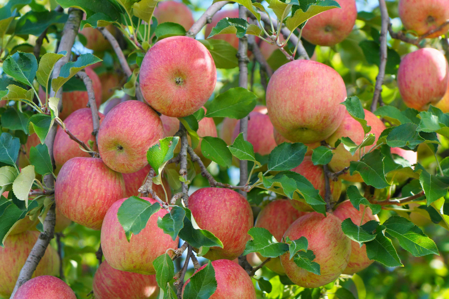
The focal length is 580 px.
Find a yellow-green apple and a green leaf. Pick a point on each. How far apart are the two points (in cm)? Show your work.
Yellow-green apple: at (305, 101), depth ~ 64.4 cm
Green leaf: at (410, 236), depth ~ 58.8 cm
Gap across the image ~ 17.2 cm
Depth gap = 64.4 - 58.8 = 5.6 cm
Total distance = sqrt(gap across the image**2 + depth gap**2) = sqrt(17.2**2 + 5.6**2) = 18.1 cm
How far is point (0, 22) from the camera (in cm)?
78.0
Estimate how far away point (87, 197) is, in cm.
61.0
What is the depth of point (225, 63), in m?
0.82
